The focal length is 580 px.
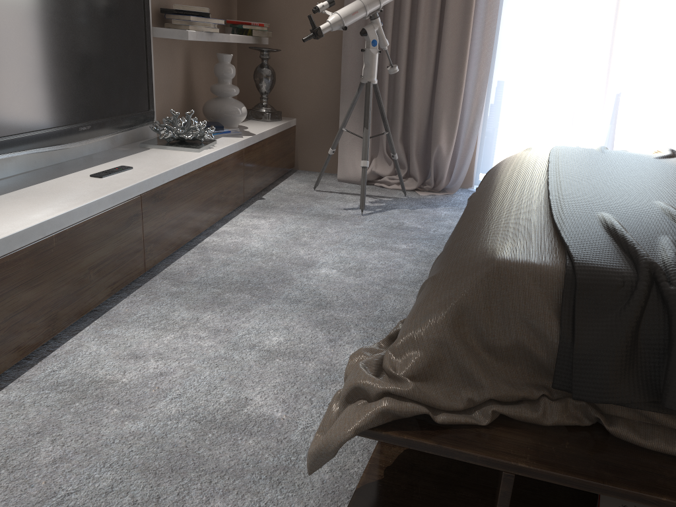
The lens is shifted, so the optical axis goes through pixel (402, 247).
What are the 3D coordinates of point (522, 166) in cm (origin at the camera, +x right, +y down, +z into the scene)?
(45, -31, 217)

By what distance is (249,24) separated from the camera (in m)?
3.86

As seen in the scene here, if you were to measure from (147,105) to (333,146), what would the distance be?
4.16 ft

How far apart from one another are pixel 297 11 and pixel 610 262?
142 inches

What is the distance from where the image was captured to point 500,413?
3.78 ft

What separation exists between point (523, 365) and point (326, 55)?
350cm

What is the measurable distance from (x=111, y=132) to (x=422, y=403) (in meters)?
1.97

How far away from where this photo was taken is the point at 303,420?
1529mm

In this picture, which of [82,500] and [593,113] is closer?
[82,500]

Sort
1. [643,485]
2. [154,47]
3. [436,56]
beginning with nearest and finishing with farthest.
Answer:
1. [643,485]
2. [154,47]
3. [436,56]

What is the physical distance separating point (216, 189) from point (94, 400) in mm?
1576

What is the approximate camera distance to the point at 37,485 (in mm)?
1236

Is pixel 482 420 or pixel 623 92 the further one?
pixel 623 92

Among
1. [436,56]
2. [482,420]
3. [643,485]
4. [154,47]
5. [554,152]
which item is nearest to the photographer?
[643,485]

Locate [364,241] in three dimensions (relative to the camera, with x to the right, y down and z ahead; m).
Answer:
(-0.19, -0.03, 2.98)

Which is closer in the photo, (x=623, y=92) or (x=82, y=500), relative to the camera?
(x=82, y=500)

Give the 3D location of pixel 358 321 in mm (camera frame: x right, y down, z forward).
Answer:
(-157, 269, 2106)

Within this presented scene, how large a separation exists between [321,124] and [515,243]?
330 centimetres

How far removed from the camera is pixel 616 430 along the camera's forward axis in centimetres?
112

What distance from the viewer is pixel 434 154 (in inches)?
158

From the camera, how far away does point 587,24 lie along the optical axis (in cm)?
389

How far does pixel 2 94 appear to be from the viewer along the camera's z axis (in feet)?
5.96

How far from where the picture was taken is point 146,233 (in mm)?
2279
